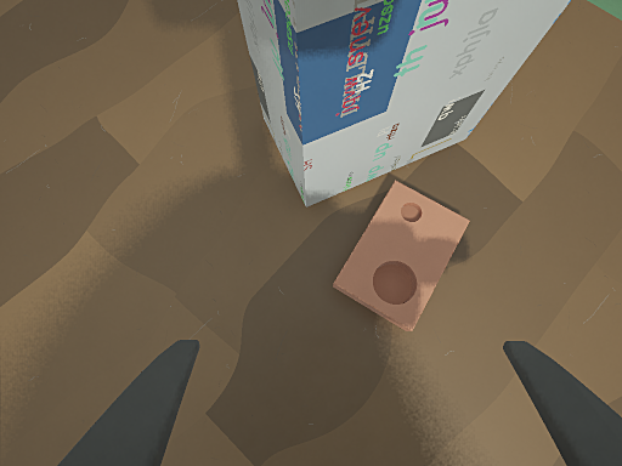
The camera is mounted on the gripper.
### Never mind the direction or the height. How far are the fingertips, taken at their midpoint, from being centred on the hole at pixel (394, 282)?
4 cm

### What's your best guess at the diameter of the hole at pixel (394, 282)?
2 cm

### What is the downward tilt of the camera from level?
74°

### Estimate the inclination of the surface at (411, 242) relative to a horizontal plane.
0°

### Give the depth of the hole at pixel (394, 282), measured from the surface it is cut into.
1 cm

